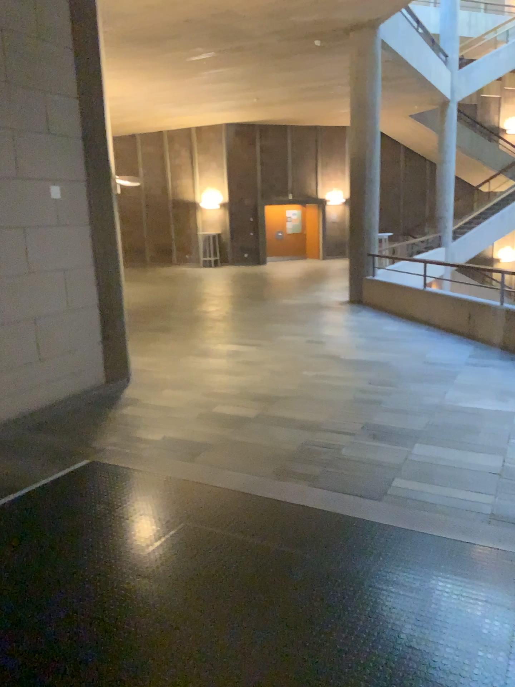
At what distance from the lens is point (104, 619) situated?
2326mm

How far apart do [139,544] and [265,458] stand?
51.7 inches

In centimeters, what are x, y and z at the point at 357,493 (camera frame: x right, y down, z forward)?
(60, 95, 346)

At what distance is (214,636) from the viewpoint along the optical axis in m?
2.23

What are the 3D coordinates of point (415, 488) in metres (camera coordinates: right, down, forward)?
(0.97, 0.93, 3.51)

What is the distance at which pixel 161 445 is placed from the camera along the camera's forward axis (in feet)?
14.0

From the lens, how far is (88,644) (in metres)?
2.18

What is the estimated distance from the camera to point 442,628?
7.43ft

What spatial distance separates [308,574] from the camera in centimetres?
263

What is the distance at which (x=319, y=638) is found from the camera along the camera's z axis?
2.21m

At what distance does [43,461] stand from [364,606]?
259 cm

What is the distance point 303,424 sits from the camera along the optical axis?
466 cm

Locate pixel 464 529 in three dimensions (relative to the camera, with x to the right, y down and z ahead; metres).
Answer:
(1.10, 1.02, 3.05)

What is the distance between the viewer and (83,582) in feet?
8.43

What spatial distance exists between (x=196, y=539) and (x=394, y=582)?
1.00m
